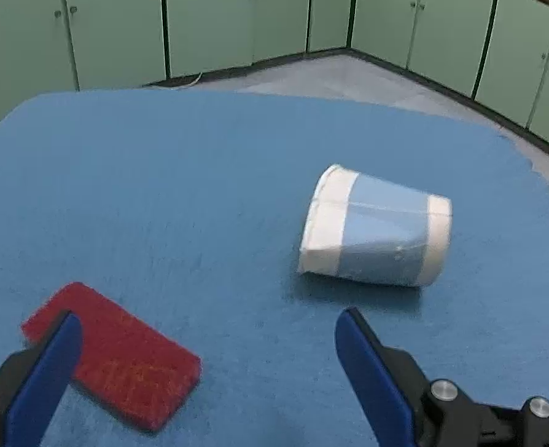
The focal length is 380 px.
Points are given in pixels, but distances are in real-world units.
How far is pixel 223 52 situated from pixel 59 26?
2.694 feet

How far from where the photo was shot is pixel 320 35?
2.128 metres

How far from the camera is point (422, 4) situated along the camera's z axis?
71.94 inches

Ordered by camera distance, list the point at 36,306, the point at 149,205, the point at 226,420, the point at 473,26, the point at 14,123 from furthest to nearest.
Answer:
the point at 473,26
the point at 14,123
the point at 149,205
the point at 36,306
the point at 226,420

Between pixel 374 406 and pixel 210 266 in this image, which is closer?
pixel 374 406

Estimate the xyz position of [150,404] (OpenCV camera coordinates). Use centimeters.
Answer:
(-4.7, 7.3, 13.3)

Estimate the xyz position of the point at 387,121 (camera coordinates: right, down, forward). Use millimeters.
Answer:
(119, -103, 368)

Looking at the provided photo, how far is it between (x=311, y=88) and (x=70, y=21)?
116.1 cm

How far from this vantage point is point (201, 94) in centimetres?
37.8

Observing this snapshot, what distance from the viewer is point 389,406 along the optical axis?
8.1 centimetres

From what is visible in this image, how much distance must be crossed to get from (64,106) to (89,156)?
0.404 ft

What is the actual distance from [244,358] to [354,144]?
0.222 meters

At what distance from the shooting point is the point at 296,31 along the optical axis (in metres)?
1.970

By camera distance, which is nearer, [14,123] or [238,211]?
[238,211]

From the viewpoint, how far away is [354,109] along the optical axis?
0.382m

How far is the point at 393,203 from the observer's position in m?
0.193

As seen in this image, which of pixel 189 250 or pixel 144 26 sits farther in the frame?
pixel 144 26

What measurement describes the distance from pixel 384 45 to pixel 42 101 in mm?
2279

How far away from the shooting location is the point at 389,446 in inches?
2.98

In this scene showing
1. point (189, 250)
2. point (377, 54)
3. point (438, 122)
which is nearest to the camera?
point (189, 250)

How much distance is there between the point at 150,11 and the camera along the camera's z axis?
1348 millimetres

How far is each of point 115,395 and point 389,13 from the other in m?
2.460

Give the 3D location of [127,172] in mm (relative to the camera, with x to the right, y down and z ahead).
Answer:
(-109, -38, 265)
